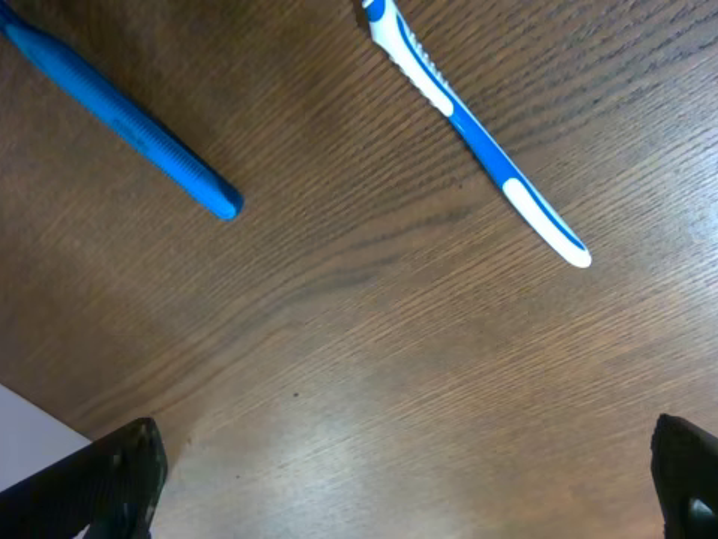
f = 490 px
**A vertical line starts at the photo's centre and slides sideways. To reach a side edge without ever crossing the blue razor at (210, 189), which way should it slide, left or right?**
right

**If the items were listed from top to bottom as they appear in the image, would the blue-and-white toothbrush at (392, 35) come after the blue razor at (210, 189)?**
no

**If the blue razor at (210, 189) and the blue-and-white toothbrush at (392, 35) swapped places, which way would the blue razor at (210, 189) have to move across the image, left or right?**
right

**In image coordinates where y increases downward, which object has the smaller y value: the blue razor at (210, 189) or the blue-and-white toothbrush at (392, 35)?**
the blue-and-white toothbrush

